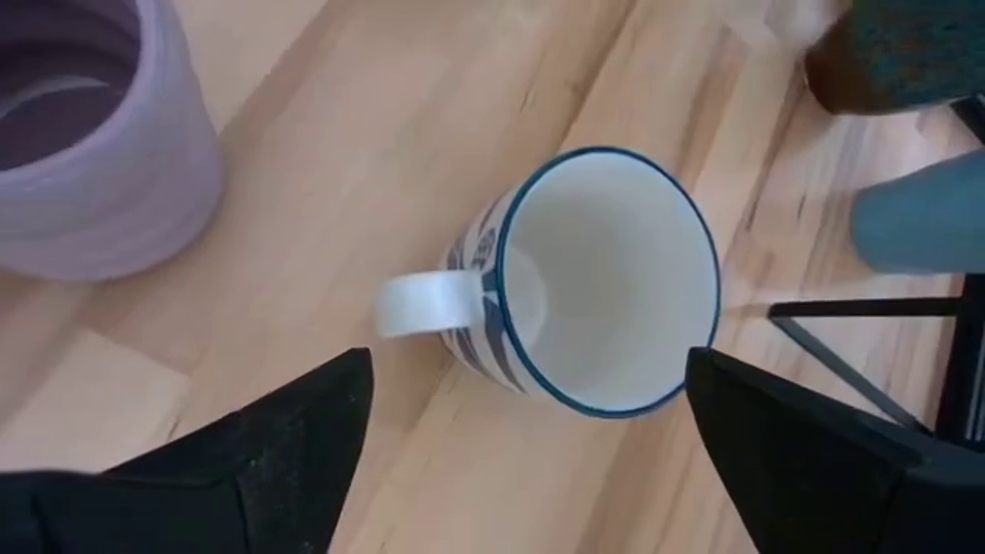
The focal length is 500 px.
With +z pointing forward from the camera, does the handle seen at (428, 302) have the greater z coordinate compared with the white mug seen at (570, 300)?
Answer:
no
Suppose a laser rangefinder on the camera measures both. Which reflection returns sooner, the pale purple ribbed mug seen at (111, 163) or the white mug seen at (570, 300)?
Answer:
the pale purple ribbed mug
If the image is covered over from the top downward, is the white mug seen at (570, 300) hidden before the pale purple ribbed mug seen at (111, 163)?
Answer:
no
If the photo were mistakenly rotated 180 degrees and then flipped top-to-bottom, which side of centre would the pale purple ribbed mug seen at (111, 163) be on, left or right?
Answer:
right
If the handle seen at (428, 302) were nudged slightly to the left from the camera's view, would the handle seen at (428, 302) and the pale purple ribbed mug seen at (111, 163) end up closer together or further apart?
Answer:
closer together
